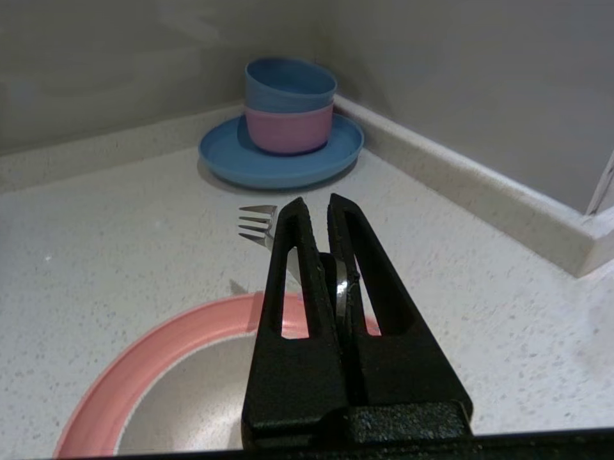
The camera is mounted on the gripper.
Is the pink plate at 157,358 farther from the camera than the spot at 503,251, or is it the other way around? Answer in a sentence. The spot at 503,251 is further.
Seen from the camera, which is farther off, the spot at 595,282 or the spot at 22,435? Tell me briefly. Probably the spot at 595,282.
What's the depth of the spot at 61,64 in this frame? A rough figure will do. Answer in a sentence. I'd estimate 440 mm.
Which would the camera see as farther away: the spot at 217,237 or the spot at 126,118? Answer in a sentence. My answer is the spot at 126,118.
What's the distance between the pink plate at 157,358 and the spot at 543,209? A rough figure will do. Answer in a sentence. I'd say 291 mm.
